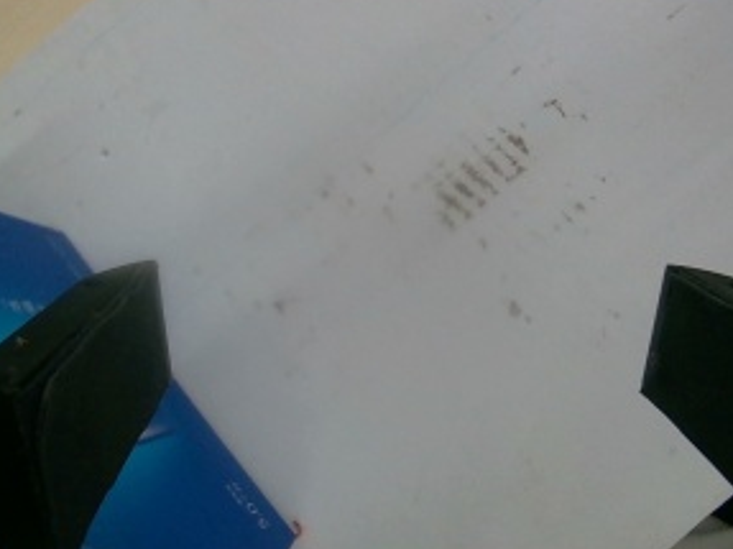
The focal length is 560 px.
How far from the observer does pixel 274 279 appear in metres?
0.346

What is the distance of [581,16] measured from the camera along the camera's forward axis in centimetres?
35.2

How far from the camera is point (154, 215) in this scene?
13.87 inches

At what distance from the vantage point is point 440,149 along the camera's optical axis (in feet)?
1.144

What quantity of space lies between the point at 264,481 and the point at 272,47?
0.275 meters

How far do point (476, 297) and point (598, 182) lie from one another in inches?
4.08

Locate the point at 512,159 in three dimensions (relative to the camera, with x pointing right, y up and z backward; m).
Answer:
(0.090, 0.072, -0.346)

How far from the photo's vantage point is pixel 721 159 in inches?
13.45

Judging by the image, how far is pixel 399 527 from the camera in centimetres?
33.1

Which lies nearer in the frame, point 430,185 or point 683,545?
point 430,185

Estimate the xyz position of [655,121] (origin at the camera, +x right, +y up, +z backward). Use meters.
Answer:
(0.178, 0.095, -0.345)

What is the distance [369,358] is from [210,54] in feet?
0.732

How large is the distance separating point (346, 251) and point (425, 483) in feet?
0.484

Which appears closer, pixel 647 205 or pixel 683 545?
pixel 647 205

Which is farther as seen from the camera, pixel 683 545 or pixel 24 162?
pixel 683 545

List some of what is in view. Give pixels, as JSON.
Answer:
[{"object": "blue box", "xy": [39, 307]}]

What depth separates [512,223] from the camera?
13.51 inches

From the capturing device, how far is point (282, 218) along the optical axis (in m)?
0.349
